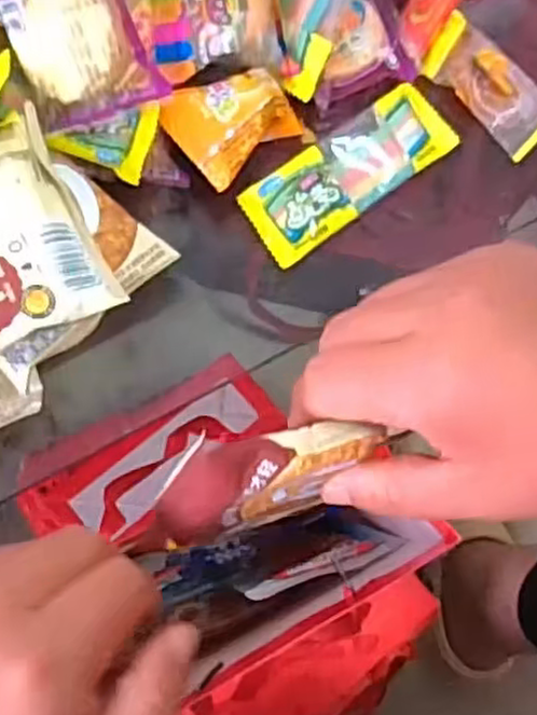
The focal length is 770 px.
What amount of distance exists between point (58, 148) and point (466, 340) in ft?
0.609

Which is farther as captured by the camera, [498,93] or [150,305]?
[150,305]

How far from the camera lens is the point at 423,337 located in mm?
240

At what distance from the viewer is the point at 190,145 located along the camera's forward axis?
1.123 feet

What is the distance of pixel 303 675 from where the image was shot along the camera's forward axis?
55.4 cm

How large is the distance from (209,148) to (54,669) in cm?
22.2

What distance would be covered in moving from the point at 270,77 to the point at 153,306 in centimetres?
50.2

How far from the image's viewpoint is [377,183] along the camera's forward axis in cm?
36.3

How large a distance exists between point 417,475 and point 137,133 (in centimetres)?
18.6

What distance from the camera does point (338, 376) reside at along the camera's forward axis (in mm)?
254

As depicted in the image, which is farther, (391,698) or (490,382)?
(391,698)

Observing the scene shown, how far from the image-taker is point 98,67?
310 millimetres

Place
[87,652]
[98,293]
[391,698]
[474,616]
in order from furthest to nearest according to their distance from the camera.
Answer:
[391,698] > [474,616] > [98,293] > [87,652]

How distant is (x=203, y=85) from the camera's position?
34.0 cm

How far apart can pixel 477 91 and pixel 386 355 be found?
0.184m

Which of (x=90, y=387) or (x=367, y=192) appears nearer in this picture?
(x=367, y=192)

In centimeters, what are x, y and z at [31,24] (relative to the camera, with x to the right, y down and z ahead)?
(-8.9, -12.4, 30.5)

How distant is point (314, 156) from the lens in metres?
0.358

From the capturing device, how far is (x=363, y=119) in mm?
367

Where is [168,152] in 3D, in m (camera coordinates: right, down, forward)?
(-0.043, -0.088, 0.347)

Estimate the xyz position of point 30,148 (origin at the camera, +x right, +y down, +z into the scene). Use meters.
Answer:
(-0.092, -0.079, 0.308)

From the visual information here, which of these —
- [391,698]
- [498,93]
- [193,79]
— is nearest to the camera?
[193,79]

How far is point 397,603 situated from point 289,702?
0.110m
